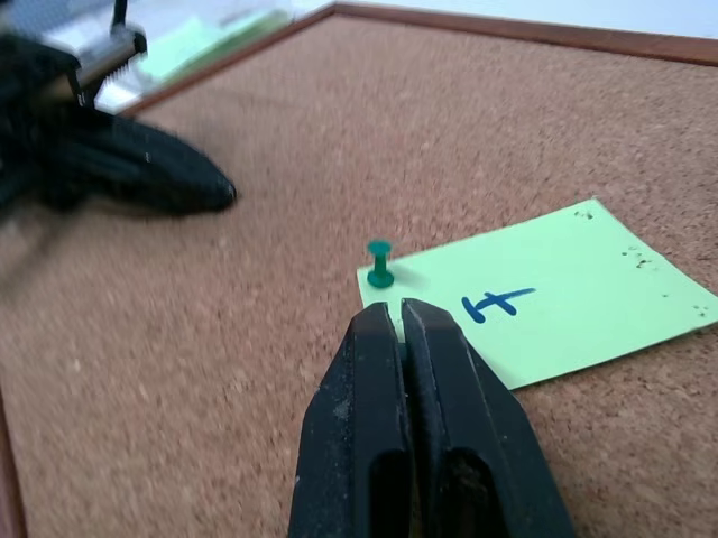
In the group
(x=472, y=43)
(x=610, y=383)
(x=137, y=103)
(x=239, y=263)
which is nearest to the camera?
(x=610, y=383)

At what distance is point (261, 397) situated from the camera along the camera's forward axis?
0.109 meters

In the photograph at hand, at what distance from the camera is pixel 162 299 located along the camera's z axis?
14.2 cm

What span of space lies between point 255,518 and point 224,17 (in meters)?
0.390

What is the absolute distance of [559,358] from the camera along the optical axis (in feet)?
0.327

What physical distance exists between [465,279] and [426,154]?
66mm

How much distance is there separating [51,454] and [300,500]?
9.1cm

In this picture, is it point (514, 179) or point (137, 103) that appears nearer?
point (514, 179)

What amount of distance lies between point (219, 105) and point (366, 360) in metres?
0.214

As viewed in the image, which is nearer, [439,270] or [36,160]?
[439,270]

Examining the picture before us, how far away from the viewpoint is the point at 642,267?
112 mm

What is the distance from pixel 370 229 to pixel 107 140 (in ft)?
0.343

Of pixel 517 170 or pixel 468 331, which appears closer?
pixel 468 331

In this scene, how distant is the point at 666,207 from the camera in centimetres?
12.4

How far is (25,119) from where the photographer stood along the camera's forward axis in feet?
0.512

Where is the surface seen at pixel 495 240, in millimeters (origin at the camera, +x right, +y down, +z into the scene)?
(41, -9, 129)

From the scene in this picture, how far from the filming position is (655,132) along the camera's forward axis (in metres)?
0.148

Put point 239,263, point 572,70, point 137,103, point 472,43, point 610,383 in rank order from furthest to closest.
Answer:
1. point 137,103
2. point 472,43
3. point 572,70
4. point 239,263
5. point 610,383

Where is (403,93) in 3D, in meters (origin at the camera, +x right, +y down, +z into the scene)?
(0.023, -0.084, 0.207)

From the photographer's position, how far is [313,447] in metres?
0.061

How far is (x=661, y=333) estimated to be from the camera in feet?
0.323

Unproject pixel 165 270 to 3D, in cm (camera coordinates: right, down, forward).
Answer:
(-6.5, 0.0, 15.2)

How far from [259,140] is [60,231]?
9.4 cm
